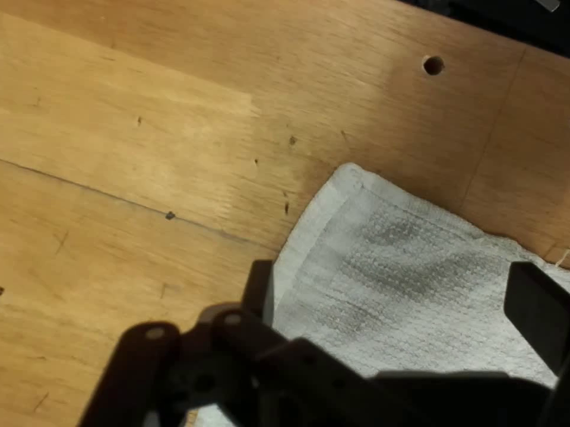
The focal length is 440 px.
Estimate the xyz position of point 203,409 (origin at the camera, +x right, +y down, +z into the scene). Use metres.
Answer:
(-0.048, 0.118, 0.265)

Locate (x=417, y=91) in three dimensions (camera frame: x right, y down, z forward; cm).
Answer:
(6.8, -6.3, 22.1)

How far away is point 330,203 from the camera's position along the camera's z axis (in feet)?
0.771

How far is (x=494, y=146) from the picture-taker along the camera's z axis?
0.221 meters

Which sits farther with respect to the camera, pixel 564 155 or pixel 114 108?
pixel 114 108

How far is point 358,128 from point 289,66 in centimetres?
4.8

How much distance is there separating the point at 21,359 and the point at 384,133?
0.258 m

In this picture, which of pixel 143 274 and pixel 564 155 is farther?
pixel 143 274

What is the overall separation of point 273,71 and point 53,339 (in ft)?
0.680

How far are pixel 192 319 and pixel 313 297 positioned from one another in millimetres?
73

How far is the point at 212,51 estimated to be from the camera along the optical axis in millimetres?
231

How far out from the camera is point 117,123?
0.243 metres

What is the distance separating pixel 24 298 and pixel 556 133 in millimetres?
314

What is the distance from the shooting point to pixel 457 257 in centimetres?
23.5

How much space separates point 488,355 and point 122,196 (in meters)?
0.228

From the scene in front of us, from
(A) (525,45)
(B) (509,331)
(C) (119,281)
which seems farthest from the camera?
(C) (119,281)

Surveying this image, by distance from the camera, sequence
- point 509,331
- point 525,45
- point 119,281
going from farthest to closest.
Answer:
point 119,281
point 509,331
point 525,45

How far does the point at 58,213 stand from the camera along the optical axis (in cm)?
25.7

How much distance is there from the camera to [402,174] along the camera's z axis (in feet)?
0.755

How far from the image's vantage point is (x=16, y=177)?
0.841 ft

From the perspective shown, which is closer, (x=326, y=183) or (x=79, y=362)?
(x=326, y=183)

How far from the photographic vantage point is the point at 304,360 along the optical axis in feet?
0.298

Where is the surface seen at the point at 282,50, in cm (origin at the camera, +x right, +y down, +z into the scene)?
(-0.1, -8.5, 22.6)
